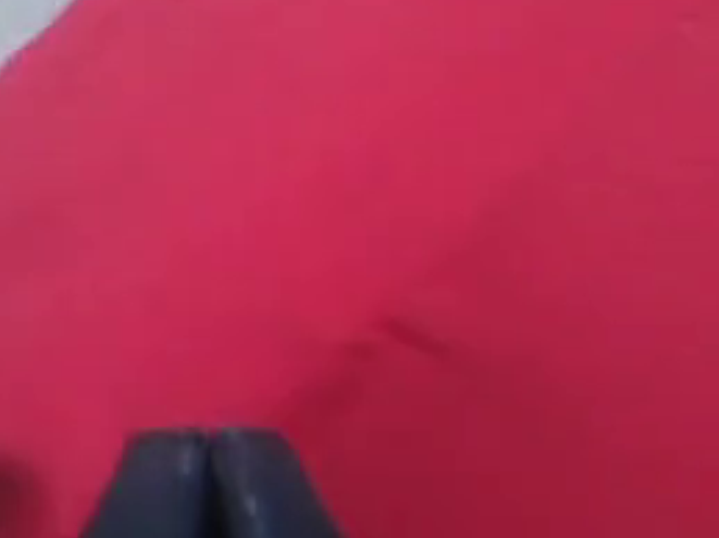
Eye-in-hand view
1. What distance separates pixel (212,187) from the camera?
about 34.2 centimeters
2. Given pixel (401,395) and pixel (664,26), return the one closer to the camera.
pixel (401,395)
3. What is the direct line distance between pixel (664,26) and pixel (165,142)?
about 13.3 centimeters
4. Distance from camera to pixel (323,417): does it exceed 68 centimeters? (yes/no)
no
5. How far into the scene is pixel (492,12), counting from the camera?
about 37.3 centimeters
6. Could you tell me how far apart pixel (328,375) and pixel (212,187) really are?
about 5.9 centimeters
7. I'm checking: pixel (328,375) further than 10 centimeters from the camera? (yes/no)
yes
